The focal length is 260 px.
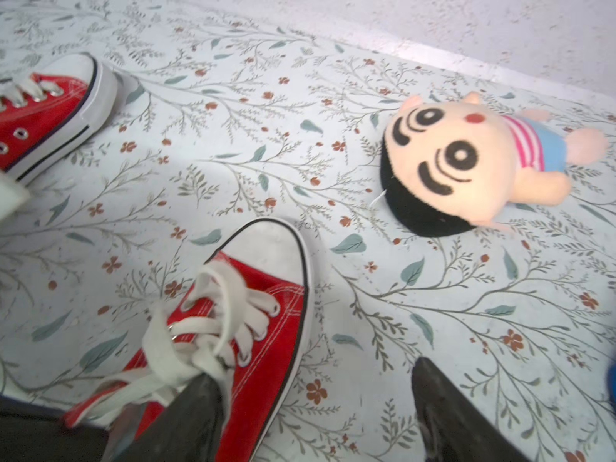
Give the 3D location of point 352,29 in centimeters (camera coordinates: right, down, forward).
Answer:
(8.1, -33.8, 45.6)

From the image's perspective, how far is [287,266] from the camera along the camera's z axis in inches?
7.35

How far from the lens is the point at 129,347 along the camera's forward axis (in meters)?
0.20

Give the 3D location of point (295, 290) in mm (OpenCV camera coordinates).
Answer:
(-8, 38, 180)

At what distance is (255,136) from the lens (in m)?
0.31

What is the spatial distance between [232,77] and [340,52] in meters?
0.18

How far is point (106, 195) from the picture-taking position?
263 mm

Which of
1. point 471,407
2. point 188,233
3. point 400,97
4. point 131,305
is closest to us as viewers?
point 471,407

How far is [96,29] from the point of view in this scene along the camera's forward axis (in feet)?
1.38

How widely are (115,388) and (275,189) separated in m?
0.19

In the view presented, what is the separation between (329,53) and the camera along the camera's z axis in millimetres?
417

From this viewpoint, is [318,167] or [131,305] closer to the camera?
[131,305]

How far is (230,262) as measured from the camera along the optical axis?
0.18m

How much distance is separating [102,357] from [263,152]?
221 millimetres

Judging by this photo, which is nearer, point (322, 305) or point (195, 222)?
point (322, 305)

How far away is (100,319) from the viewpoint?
0.21 meters

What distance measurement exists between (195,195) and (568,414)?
353 mm

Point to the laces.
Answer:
(210, 319)
